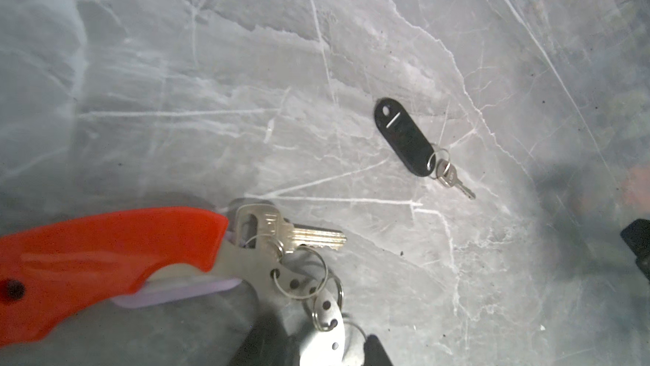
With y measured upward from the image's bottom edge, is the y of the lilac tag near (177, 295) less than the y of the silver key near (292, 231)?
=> yes
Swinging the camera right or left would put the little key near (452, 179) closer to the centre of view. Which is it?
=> right
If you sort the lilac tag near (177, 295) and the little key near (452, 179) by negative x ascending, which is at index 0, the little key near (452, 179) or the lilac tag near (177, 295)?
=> the little key
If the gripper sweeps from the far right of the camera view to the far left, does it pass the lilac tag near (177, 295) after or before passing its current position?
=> after
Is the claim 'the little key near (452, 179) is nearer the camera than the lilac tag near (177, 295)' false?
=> yes
